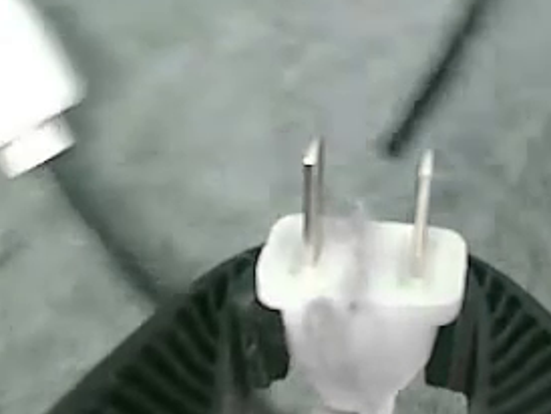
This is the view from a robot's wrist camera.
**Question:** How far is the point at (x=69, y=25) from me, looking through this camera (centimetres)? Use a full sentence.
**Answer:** The z-distance from the camera to the point at (x=69, y=25) is 21.1 cm.

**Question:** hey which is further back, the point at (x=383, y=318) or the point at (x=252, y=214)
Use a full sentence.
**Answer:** Of the point at (x=383, y=318) and the point at (x=252, y=214), the more remote from the camera is the point at (x=252, y=214).

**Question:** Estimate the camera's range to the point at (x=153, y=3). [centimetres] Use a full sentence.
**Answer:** In camera coordinates, the point at (x=153, y=3) has a depth of 21.4 cm.

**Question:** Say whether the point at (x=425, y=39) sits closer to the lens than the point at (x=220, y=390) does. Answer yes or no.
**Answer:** no

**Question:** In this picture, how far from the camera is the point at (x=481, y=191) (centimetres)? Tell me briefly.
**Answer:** The point at (x=481, y=191) sits 24.3 cm from the camera.

